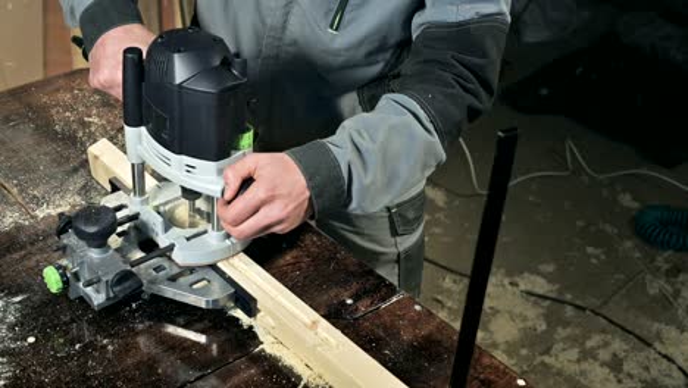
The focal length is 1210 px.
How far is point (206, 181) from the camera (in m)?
1.160
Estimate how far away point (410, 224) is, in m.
1.462
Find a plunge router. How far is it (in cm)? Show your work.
Pixel: (188, 187)
Opposite edges: (127, 296), (209, 34)
Size in pixels = √((209 - 127)² + (296 - 34)²) = 275 px
Actual size ≈ 27.0 cm
Depth = focal length · actual size / size in pixels = 1210 · 27.0 / 275 = 118.8 cm
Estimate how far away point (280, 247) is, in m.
1.313
